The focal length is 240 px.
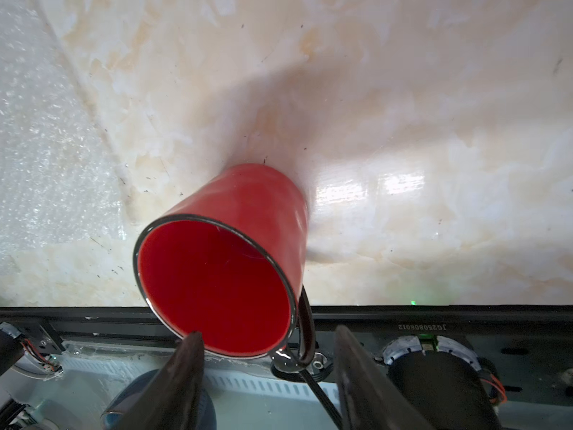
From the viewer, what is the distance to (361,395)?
0.071 metres

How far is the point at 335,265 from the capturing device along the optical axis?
0.207 meters

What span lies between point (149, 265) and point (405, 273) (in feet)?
0.599

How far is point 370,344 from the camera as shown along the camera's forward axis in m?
0.223

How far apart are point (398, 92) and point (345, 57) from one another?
0.120 ft

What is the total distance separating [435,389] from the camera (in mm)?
190

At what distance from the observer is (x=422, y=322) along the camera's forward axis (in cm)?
20.9

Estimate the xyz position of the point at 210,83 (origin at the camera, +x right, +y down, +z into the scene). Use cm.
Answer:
(-5.4, -8.5, 16.2)

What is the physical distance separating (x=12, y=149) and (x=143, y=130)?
164mm

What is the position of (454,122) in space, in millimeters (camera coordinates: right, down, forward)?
(98, -51, 148)

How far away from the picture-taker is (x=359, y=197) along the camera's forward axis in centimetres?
17.8

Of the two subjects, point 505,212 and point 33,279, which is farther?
point 33,279

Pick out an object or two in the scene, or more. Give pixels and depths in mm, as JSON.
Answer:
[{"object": "red mug", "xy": [249, 201], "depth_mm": 126}, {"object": "tabletop", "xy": [454, 111], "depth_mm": 145}]

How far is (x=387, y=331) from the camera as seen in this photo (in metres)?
0.216

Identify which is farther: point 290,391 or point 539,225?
point 290,391

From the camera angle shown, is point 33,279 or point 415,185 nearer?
point 415,185

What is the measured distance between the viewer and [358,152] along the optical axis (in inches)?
6.46

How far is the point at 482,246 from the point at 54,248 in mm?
431
